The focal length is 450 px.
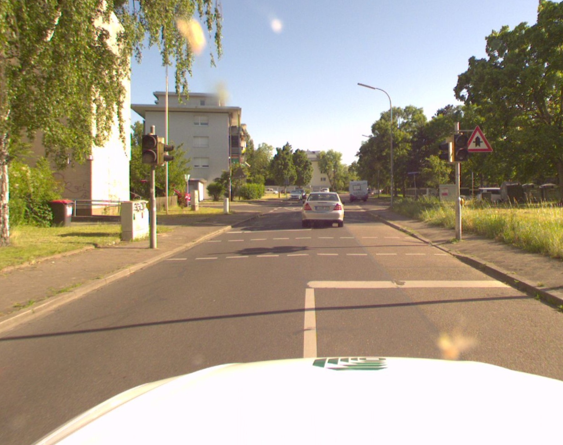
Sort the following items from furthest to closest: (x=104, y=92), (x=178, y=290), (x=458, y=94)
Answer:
(x=458, y=94), (x=104, y=92), (x=178, y=290)

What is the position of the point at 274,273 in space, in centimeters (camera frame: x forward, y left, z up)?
(854, 7, -91)

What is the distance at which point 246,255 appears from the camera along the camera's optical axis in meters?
11.0

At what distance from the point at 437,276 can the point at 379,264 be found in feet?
4.80

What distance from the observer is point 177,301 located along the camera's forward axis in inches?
266

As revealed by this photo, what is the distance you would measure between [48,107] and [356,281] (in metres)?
8.74

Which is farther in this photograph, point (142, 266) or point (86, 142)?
point (86, 142)

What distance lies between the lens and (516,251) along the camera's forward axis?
31.9 feet

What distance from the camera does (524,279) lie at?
6.91 meters

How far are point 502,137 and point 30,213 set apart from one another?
27.2 m

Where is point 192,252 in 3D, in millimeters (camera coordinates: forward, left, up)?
(12087, 2195, -725)

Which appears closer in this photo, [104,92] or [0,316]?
[0,316]

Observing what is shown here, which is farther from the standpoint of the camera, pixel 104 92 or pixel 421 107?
pixel 421 107

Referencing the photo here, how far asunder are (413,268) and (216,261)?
4.31 metres

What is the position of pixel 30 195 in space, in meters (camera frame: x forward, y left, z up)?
(17.66, 8.91, 1.02)

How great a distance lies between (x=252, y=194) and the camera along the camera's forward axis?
2327 inches

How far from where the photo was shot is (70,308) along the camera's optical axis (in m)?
6.77

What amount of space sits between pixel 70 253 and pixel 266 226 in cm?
946

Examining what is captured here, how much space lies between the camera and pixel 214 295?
22.5 ft

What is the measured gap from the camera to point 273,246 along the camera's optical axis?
1228 cm

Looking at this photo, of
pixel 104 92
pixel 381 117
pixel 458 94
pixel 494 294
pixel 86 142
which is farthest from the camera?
pixel 381 117

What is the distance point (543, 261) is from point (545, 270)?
920mm

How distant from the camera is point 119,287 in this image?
8049 millimetres
